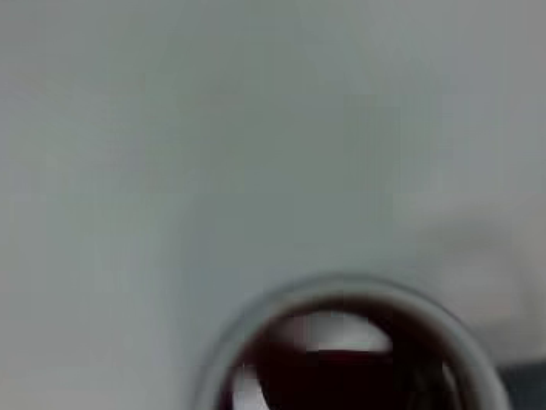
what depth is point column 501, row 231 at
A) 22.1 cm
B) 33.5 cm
B)

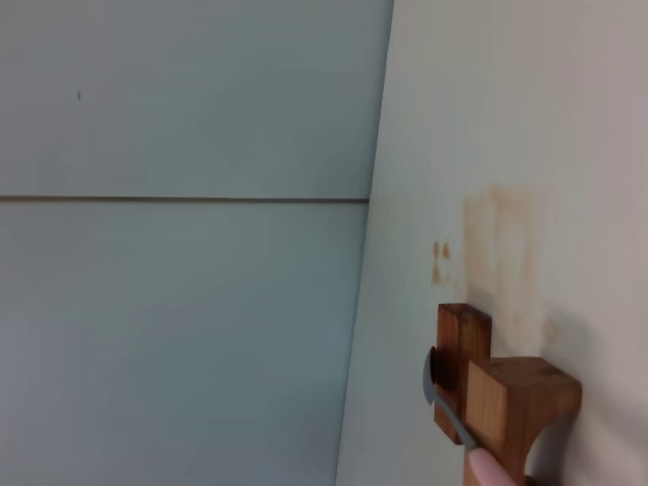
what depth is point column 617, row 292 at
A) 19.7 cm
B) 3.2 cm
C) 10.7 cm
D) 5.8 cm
A)

